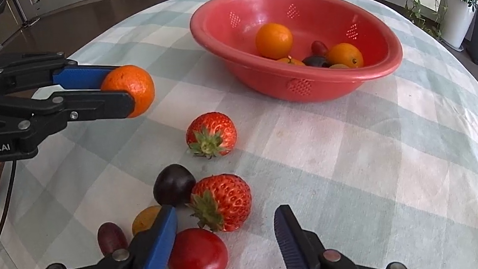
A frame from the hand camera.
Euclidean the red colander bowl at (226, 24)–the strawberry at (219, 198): 19.1cm
